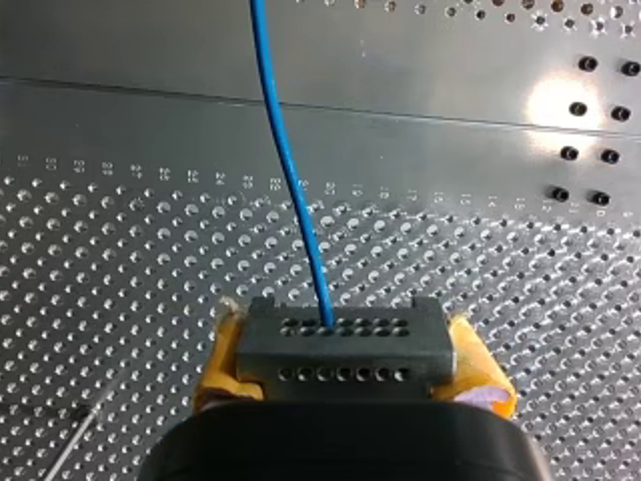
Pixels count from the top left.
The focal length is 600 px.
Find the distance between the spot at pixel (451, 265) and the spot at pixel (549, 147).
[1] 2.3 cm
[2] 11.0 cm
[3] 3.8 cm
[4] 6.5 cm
2
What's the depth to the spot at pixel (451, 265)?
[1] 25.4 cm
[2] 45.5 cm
2
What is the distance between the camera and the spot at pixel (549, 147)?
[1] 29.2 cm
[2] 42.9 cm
2
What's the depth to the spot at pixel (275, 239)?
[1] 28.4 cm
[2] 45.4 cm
2
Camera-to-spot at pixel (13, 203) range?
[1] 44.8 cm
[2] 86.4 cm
1
